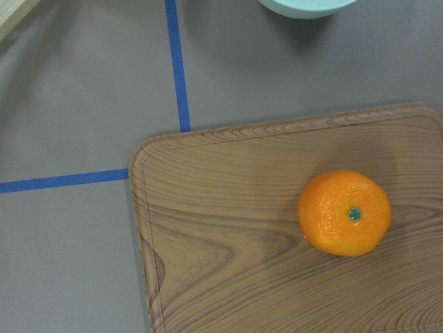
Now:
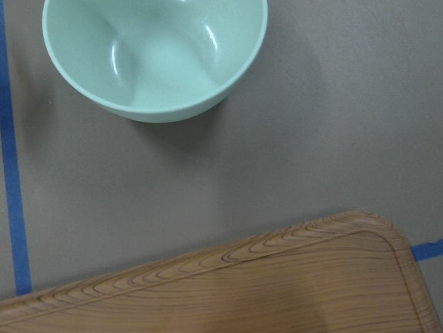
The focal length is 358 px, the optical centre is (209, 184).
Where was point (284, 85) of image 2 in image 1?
[385, 0]
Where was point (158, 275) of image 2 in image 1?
[283, 128]
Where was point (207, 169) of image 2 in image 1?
[319, 59]
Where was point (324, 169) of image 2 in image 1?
[403, 70]
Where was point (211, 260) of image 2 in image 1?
[319, 122]
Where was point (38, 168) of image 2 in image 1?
[195, 43]
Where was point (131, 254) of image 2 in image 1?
[261, 113]
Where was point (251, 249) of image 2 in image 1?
[347, 118]
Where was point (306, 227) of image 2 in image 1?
[385, 108]
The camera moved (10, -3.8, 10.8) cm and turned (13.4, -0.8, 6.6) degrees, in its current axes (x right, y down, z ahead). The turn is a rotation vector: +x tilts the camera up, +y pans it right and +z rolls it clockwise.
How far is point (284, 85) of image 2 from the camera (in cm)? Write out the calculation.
Same point in image 1: (385, 0)
Lens distortion: small
With the camera's turn undone = (385, 0) rotated by (-13.4, 0.8, -6.6) degrees = (359, 78)
Disparity in x = 359 - 284 = 75 px
Pixels from centre = 359 - 209 = 150 px
Depth = (focal length * move right - pixels from centre * move ahead) / disparity = (358 * 10 - 150 * 10.8) / 75 = (3580 - 1620) / 75 = 1960 / 75 = 26.1 cm
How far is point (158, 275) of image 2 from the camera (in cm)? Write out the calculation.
Same point in image 1: (283, 128)
Lens distortion: small
With the camera's turn undone = (283, 128) rotated by (-13.4, 0.8, -6.6) degrees = (285, 204)
Disparity in x = 285 - 158 = 127 px
Pixels from centre = 285 - 209 = 76 px
Depth = (focal length * move right - pixels from centre * move ahead) / disparity = (358 * 10 - 76 * 10.8) / 127 = (3580 - 820.8) / 127 = 2759.2 / 127 = 21.7 cm
